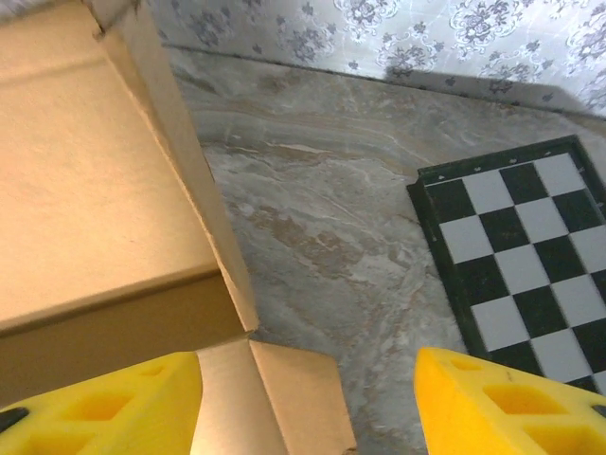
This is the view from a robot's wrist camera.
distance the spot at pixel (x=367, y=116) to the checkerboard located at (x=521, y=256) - 22cm
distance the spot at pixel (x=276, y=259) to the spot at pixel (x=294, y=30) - 25cm
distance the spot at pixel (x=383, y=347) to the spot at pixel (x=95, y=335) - 24cm
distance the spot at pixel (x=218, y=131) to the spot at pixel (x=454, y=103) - 28cm
